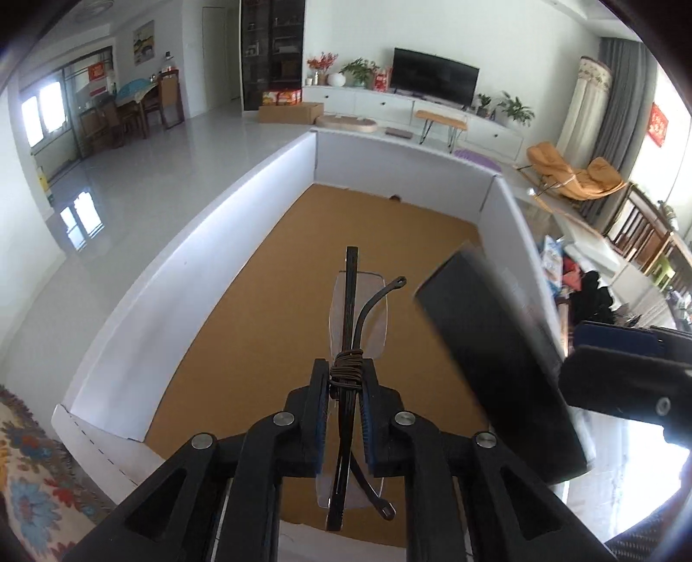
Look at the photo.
Which is closest to the camera between point [259, 130] and the white-walled cardboard box at [241, 277]? -> The white-walled cardboard box at [241, 277]
Checking: how far is point [349, 398] from my camera right now? -> 10.6 cm
From where the camera stands, is point [177, 377] or point [135, 352] closer? -> Point [135, 352]
Of point [209, 379] and point [368, 113], which lies nearer to the camera? -> Point [209, 379]
Work out how far point [288, 110] is from the camera's viewpoint. -> 220.0 cm
